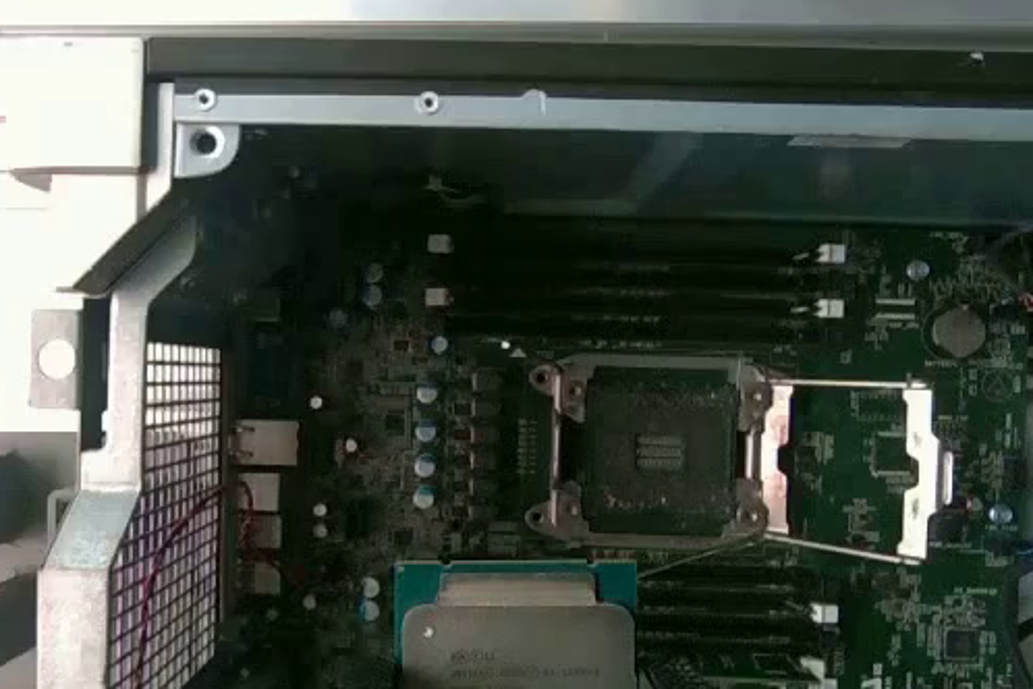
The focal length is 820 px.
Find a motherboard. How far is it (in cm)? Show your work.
Position in the image: (768, 416)
Endpoints: (245, 476), (1018, 510)
Span in pixels = sqrt((1018 - 245)^2 + (510 - 476)^2) = 774 px
Real span ≈ 30.1 cm
Depth = focal length * real span / span in pixels = 820 * 30.1 / 774 = 31.9 cm
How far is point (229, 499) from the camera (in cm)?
30.6
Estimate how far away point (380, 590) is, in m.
0.33
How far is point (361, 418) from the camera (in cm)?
33.3
